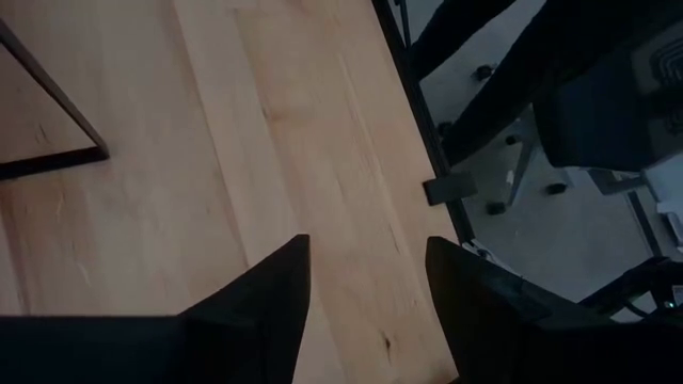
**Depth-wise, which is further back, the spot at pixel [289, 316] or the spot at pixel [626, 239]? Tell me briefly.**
The farther one is the spot at pixel [626, 239].

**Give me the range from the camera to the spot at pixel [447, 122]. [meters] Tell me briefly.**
The spot at pixel [447, 122] sits about 1.34 metres away.

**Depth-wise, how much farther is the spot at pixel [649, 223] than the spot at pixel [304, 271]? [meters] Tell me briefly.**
My estimate is 1.62 metres.

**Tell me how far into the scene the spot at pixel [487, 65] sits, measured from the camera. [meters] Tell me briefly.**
It's about 1.47 metres away.

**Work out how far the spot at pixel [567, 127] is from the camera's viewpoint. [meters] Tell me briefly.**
That's 1.06 metres.

